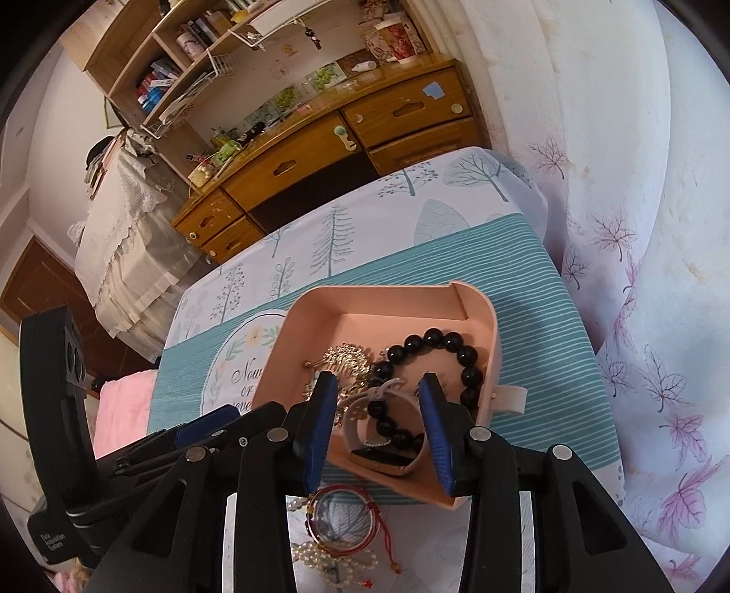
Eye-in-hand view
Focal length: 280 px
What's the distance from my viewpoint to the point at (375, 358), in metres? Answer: 0.233 metres
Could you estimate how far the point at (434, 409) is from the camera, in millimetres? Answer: 94 millimetres
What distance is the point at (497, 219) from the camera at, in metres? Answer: 0.249 metres
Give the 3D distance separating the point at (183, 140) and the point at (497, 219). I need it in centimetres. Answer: 149.4 centimetres
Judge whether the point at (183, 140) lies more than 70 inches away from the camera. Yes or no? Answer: no
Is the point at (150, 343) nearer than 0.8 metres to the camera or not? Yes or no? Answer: no
